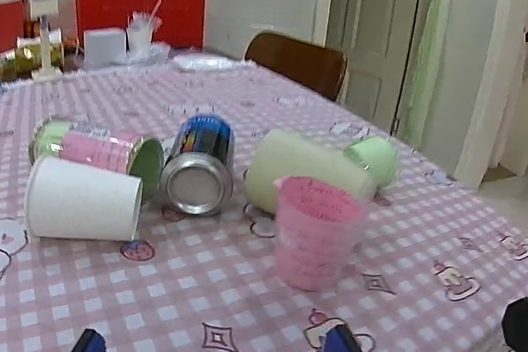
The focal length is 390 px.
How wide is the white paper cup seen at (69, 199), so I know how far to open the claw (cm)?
5.9 centimetres, roughly.
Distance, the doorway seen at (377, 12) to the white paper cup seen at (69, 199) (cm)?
The distance is about 244.8 centimetres.
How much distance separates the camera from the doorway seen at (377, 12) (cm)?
I'd say 200.0 centimetres.
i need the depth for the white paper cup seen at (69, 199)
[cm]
It's 28.9 centimetres away.
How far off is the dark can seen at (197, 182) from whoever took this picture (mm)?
338 millimetres or so.
